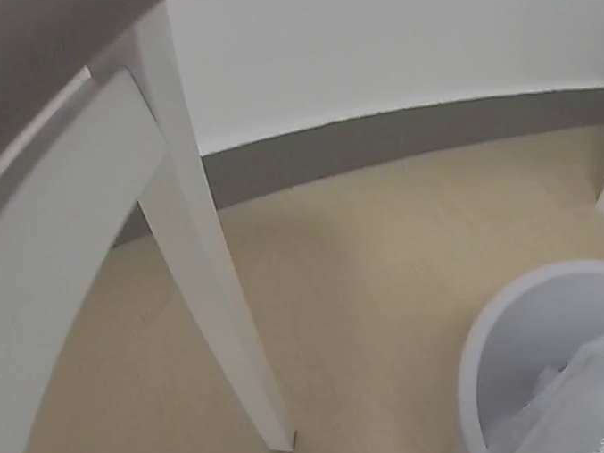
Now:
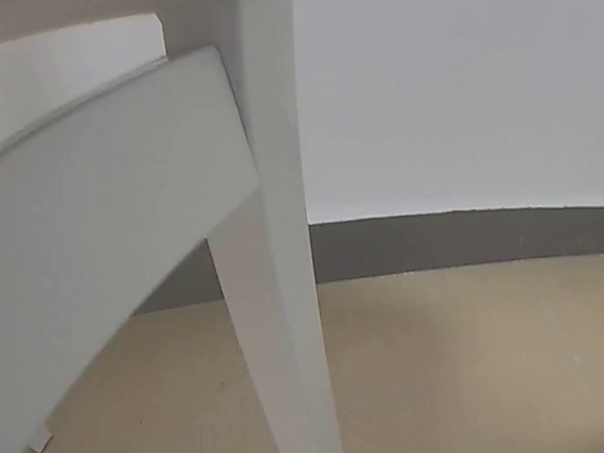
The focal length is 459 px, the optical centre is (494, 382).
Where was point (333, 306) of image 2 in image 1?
[233, 228]
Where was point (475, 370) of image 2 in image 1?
[371, 265]
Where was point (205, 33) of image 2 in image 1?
[118, 62]
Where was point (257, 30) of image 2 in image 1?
[151, 53]
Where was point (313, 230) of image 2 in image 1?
[206, 163]
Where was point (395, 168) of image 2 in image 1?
[271, 91]
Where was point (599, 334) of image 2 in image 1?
[484, 218]
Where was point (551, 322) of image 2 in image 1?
[438, 213]
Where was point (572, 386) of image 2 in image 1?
[461, 267]
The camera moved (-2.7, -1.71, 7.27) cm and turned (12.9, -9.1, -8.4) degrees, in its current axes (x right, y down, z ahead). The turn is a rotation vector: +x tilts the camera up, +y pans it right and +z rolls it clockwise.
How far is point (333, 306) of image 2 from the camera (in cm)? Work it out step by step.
Same point in image 1: (233, 228)
Lens distortion: too large to triangulate
Estimated depth ≈ 56.5 cm
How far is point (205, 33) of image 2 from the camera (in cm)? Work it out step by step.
Same point in image 1: (118, 62)
Lens distortion: too large to triangulate
Estimated depth ≈ 7.6 cm
